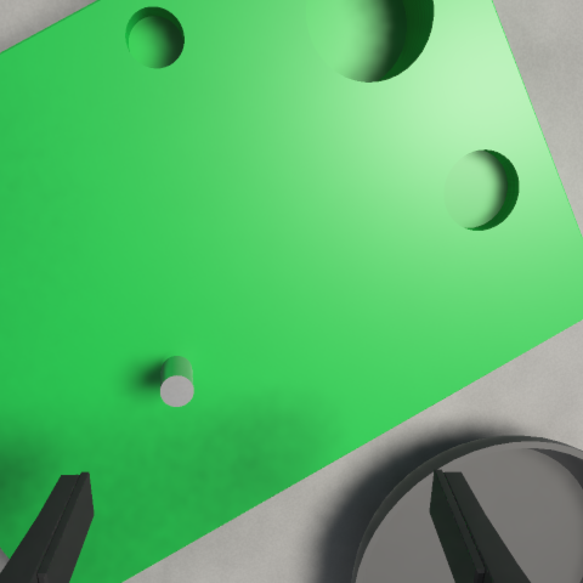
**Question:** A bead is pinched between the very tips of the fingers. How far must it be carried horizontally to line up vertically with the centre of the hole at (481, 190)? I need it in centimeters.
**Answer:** 9.1 centimetres.

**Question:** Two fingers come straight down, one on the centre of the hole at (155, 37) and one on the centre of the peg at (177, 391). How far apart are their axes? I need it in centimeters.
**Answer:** 8.4 centimetres.

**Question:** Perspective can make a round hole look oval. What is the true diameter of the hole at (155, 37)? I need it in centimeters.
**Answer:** 1.4 centimetres.

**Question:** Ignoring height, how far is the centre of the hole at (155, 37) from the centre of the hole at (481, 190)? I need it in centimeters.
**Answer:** 9.4 centimetres.

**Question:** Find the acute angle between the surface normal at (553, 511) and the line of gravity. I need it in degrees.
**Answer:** 0 degrees.

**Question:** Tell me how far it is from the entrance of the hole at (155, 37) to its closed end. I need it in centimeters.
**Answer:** 1.1 centimetres.

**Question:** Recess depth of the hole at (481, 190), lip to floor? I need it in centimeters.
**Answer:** 0.6 centimetres.

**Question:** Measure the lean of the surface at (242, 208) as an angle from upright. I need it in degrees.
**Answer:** 90 degrees.

